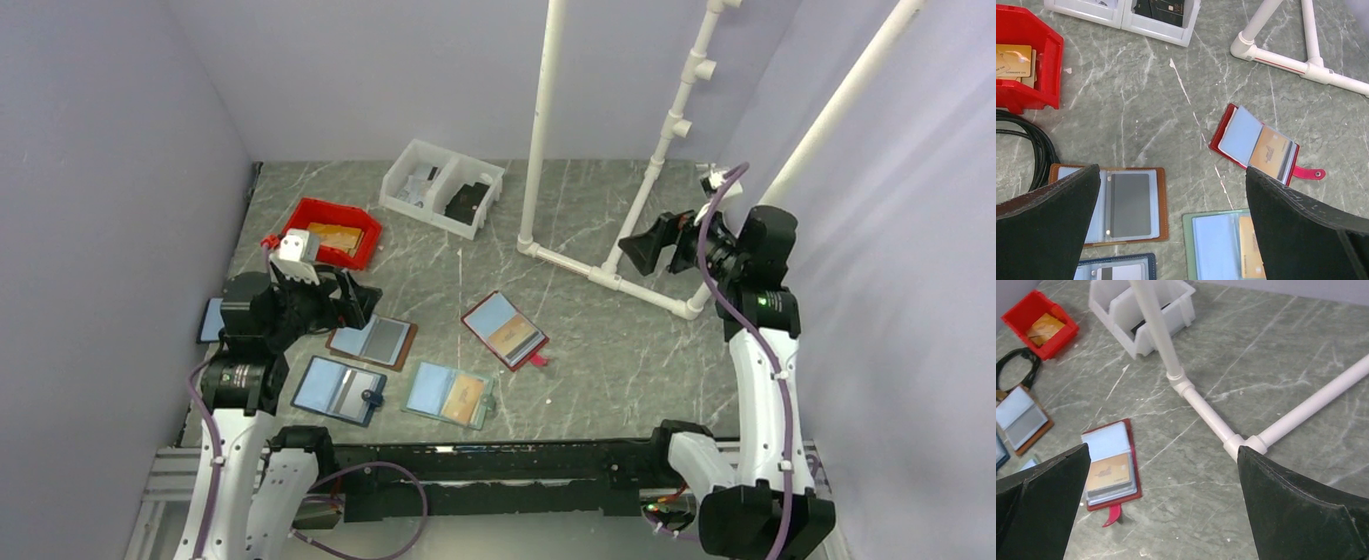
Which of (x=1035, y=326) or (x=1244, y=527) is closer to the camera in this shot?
(x=1244, y=527)

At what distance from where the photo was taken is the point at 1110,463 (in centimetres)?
46.2

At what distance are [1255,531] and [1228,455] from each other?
317 millimetres

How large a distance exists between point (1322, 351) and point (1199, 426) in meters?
0.265

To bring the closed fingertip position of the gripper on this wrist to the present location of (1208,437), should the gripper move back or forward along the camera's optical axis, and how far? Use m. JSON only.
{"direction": "forward", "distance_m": 0.305}

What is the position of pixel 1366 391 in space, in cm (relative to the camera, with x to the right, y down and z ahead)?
(30.1, -4.6, 42.5)

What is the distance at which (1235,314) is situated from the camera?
55.5 cm

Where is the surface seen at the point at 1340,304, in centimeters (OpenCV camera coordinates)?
(30.9, -22.6, 50.5)

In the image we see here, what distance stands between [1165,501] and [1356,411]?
0.343 meters

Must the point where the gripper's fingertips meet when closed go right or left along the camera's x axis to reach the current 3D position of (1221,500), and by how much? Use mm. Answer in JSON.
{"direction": "right", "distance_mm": 73}

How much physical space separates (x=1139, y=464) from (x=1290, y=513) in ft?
1.313

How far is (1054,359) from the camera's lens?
2.088 feet

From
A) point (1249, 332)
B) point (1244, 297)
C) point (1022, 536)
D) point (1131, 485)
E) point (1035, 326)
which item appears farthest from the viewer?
point (1035, 326)

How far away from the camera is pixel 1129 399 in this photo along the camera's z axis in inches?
20.75

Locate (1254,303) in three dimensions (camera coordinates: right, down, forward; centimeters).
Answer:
(15.7, -25.4, 55.6)

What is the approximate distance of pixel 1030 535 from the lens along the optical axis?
0.086 metres

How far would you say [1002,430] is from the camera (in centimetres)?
58.0

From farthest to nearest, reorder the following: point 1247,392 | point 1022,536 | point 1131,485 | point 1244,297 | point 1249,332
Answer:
1. point 1244,297
2. point 1249,332
3. point 1247,392
4. point 1131,485
5. point 1022,536

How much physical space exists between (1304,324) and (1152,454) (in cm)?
39.1

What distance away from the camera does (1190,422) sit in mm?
474

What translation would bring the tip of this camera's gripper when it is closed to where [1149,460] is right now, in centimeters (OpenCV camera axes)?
(-4.9, 5.5, 31.3)

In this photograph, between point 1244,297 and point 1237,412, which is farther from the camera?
point 1244,297

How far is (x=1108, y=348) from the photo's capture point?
60.6 centimetres

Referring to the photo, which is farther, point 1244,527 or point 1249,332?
point 1249,332

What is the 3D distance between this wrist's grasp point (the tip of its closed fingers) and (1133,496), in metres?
0.315

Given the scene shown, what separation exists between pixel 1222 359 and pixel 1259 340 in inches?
3.21

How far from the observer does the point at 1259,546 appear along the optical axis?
0.376 ft
